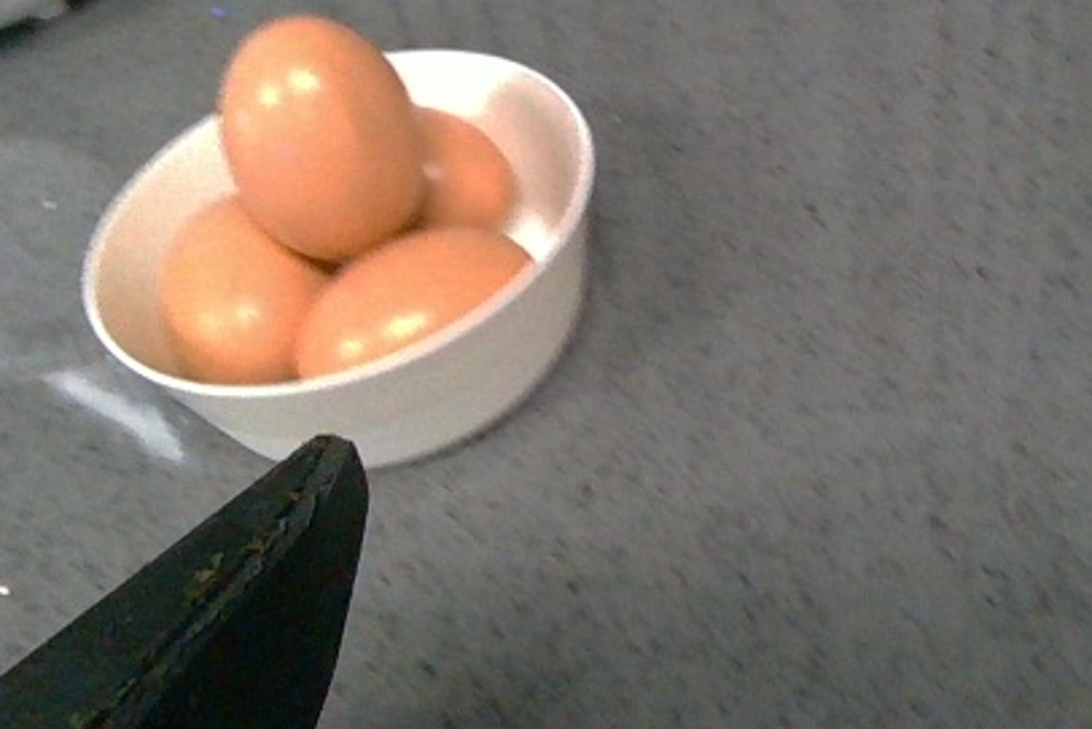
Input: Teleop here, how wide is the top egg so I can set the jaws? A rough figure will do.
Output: 4 centimeters
